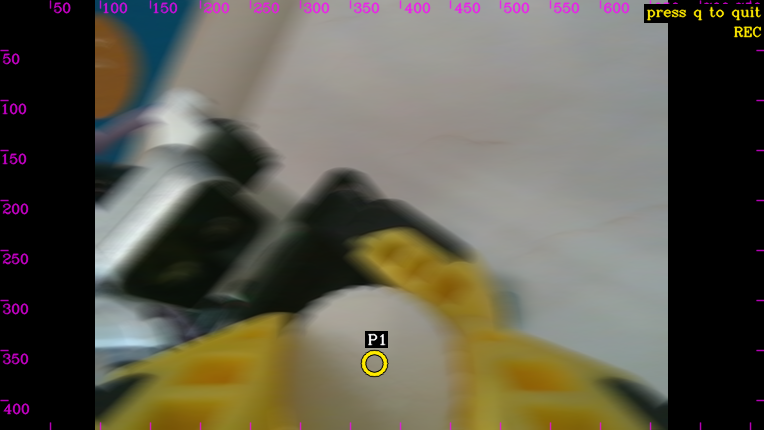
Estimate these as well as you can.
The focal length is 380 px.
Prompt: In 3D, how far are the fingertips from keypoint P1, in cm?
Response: 1.6

